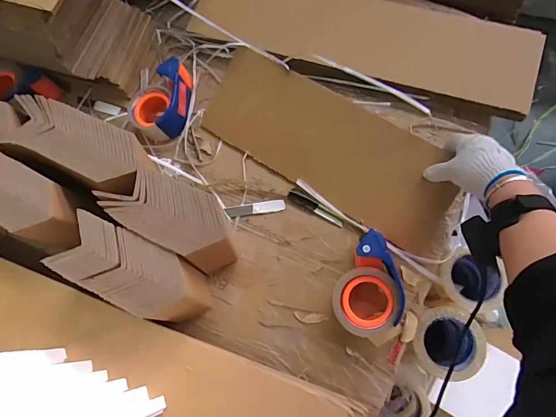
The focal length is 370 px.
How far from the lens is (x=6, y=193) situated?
21.38 inches

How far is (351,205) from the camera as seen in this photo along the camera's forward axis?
2.012 feet

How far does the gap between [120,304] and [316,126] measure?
39.8 centimetres

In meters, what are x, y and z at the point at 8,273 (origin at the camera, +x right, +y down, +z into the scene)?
(-0.415, 0.100, 0.587)

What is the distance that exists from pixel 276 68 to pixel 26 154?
0.407 meters

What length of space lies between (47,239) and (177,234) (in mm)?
196

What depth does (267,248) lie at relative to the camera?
0.626m

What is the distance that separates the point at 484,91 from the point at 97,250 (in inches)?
26.00

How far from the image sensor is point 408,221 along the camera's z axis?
22.83 inches

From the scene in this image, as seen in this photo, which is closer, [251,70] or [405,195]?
[405,195]

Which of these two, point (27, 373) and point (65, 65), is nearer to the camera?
point (27, 373)

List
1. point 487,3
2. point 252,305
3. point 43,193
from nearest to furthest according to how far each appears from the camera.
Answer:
point 43,193, point 252,305, point 487,3

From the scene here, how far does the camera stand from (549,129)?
1.343m

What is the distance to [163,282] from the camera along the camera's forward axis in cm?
46.4

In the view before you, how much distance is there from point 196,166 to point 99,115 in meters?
0.251

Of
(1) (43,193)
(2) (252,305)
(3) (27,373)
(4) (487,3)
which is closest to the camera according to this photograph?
(3) (27,373)

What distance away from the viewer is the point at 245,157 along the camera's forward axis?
670 millimetres

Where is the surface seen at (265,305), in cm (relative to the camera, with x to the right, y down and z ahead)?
(-2.0, 15.9, 60.3)

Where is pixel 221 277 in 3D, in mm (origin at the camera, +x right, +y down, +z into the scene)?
(-93, 115, 621)

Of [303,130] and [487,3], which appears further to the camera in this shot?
[487,3]

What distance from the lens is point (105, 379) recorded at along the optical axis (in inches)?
20.27

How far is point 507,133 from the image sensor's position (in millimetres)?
1389

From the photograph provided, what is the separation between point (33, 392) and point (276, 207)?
1.321 ft
